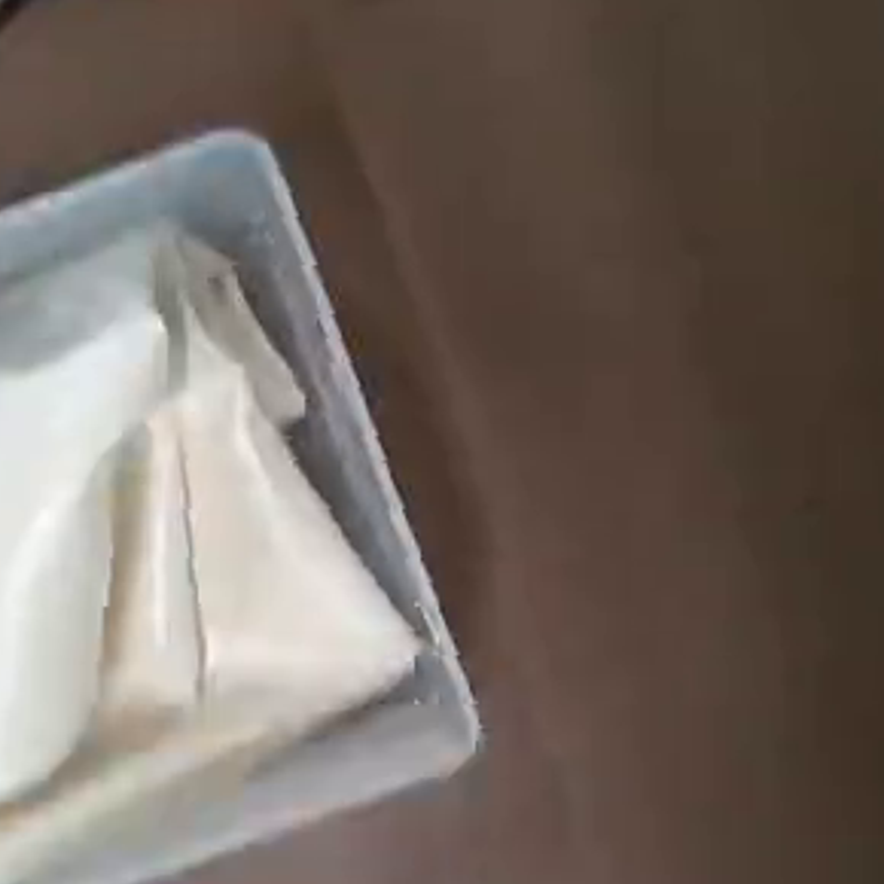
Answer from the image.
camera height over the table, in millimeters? 532
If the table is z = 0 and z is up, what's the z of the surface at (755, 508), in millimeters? 0
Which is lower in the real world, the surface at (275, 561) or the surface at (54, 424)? surface at (275, 561)
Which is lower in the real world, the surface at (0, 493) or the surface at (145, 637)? surface at (145, 637)
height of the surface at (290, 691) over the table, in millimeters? 56
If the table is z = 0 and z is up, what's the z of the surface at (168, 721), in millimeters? 71
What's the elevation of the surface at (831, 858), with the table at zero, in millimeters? 0
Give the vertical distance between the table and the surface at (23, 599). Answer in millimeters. 115
